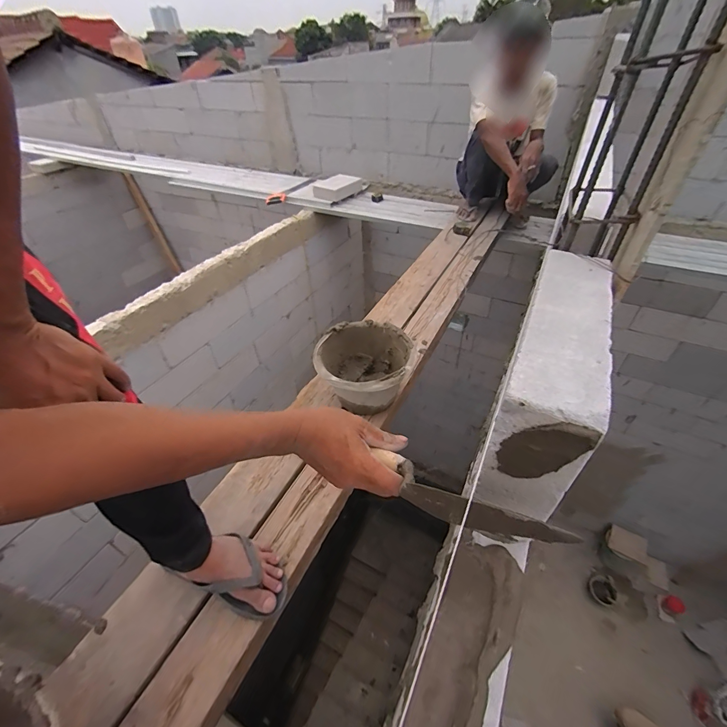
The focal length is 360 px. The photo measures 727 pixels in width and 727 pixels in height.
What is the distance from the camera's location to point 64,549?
168.1 cm

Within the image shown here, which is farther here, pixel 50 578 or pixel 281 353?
pixel 281 353

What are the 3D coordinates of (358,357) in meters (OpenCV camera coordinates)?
(-0.013, -0.017, 1.065)

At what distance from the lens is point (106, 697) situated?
0.581 m

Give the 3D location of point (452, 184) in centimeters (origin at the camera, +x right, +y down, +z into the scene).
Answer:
(63.9, -128.0, 259.9)

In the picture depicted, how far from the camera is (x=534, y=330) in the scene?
1.135 ft

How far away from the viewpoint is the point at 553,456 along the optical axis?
0.295 metres

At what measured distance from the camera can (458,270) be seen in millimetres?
1550

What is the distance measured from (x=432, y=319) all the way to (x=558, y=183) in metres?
1.793

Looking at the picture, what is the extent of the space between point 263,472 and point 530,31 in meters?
2.391

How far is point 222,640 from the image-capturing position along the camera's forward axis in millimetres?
625

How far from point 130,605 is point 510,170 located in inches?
75.87

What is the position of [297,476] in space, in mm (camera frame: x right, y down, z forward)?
(-157, 269, 868)

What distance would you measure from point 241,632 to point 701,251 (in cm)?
263.2

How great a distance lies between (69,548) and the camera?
1.688 meters

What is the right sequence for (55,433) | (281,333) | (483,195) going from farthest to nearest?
(281,333)
(483,195)
(55,433)

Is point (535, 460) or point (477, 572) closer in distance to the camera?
point (535, 460)

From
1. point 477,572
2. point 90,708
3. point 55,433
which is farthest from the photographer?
point 90,708

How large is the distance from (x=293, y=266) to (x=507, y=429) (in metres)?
2.383

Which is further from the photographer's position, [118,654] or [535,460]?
[118,654]

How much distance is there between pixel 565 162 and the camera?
229.7 centimetres

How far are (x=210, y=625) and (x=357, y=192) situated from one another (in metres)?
2.620

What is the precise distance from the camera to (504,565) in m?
0.377
